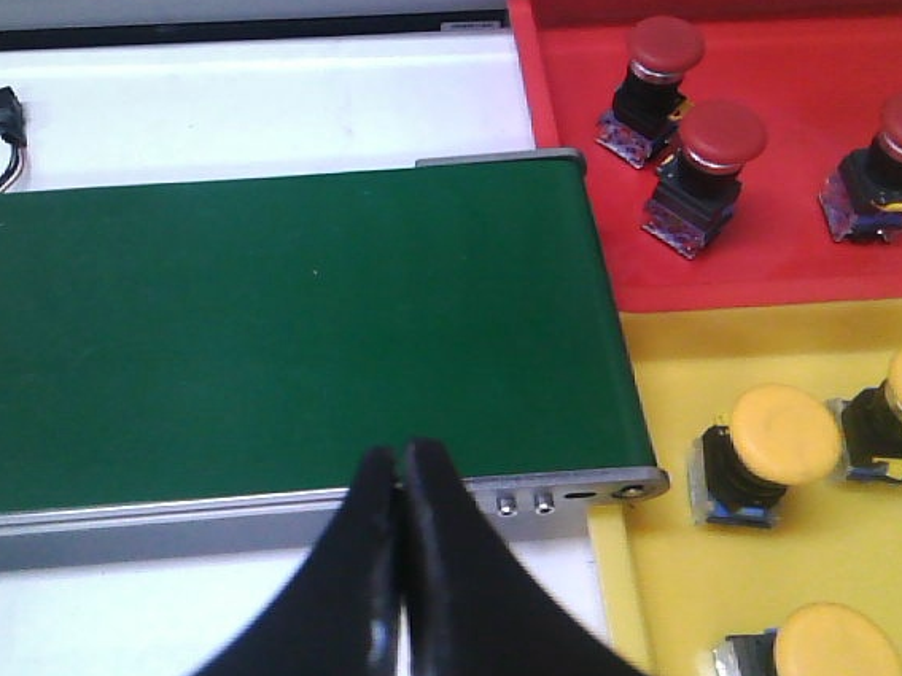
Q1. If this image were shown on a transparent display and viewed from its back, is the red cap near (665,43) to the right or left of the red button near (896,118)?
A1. Right

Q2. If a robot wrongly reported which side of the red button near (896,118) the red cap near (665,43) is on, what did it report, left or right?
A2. Right

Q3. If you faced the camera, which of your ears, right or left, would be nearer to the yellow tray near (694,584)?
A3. Left

